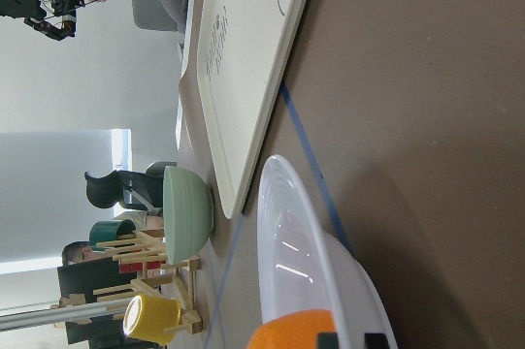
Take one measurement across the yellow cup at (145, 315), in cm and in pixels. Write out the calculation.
True span ≈ 8.8 cm
Opposite edges: (126, 311), (176, 324)
Span in pixels = √((176 - 126)² + (324 - 311)²) = 52 px
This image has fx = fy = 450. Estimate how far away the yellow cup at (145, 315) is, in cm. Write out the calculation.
Distance from the camera = focal length × true span / span in pixels = 450 × 8.8 / 52 = 76.2 cm
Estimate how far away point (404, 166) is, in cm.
20.1
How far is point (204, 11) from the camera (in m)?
0.565
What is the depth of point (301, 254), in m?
0.282
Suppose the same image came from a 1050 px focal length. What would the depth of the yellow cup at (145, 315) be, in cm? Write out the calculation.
Distance from the camera = focal length × true span / span in pixels = 1050 × 8.8 / 52 = 177.7 cm
